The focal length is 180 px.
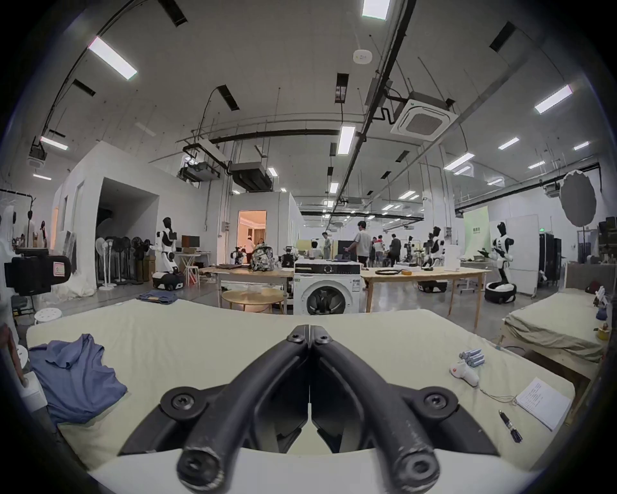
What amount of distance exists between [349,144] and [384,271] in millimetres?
3323

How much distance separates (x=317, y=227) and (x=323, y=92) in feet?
19.229

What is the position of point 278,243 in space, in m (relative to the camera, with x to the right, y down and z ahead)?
(-1.073, -0.129, 6.541)

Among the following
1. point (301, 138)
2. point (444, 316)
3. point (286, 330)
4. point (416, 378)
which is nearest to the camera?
point (416, 378)

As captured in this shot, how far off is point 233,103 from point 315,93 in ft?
8.148

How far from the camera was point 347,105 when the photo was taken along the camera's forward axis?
4.374 meters

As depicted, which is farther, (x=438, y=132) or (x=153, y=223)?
(x=153, y=223)

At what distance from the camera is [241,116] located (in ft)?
15.710

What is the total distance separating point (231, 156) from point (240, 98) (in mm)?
2196

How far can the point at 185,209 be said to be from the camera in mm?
5022

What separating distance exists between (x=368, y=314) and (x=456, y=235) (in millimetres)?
6717

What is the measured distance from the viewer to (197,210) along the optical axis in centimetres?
558.6

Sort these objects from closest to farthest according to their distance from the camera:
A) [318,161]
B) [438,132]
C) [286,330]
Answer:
[286,330] < [438,132] < [318,161]

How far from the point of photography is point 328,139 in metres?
6.411

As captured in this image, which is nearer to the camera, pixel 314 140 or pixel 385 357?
pixel 385 357

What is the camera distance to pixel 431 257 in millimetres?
3749

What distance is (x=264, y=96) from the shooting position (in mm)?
3991

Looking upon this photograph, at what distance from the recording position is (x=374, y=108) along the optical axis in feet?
8.859

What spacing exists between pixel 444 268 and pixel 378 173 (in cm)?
839.1

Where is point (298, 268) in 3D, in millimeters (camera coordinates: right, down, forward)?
(-88, 184, 1576)

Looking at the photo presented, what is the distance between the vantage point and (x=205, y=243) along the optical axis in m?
5.817

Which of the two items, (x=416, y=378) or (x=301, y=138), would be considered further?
(x=301, y=138)

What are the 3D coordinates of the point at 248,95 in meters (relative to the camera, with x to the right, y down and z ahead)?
(-1.723, -4.363, 3.878)
